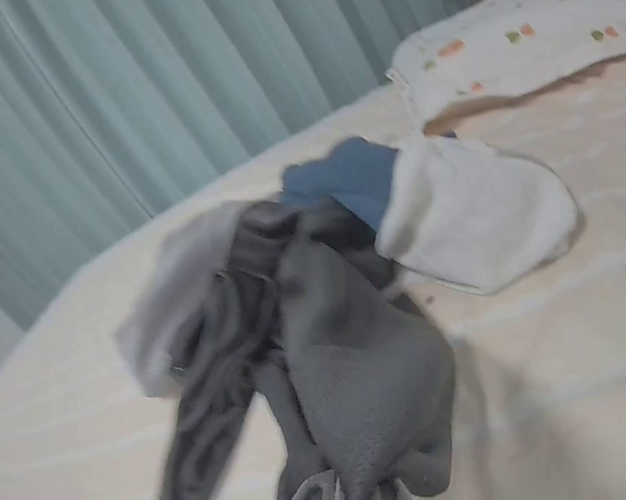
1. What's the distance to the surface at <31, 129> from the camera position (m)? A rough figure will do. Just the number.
1.55
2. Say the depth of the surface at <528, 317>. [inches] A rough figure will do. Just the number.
9
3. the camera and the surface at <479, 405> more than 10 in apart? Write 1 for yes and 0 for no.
0
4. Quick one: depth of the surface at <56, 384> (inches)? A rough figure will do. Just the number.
24
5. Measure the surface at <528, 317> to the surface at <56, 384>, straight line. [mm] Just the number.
759
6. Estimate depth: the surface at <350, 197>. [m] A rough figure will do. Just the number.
0.33
